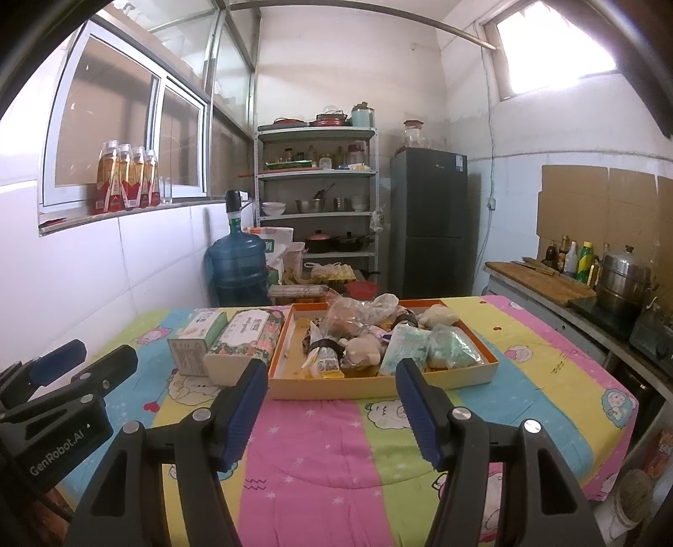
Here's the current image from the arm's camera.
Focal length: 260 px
Query: What's the 3D distance the counter near (542,282) to the spot at pixel (205,313)?
Result: 50.1 inches
Query: What's the 3D distance the shallow orange-rimmed box near (378,385) to the crinkled plastic bag near (358,311)?
Result: 4.6 inches
Query: What's the 3D distance the spot at pixel (204,289) to the cartoon-print tablecloth near (319,454)?
Result: 38.6 inches
